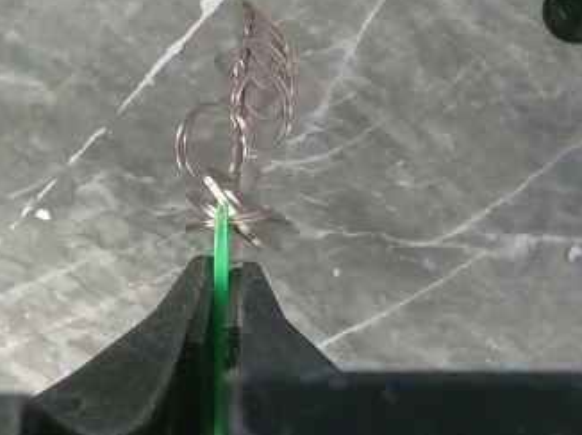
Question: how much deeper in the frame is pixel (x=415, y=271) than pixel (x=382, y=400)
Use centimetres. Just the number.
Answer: 38.4

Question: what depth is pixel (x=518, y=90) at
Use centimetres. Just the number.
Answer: 42.4

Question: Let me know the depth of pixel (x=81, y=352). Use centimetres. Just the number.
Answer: 41.2

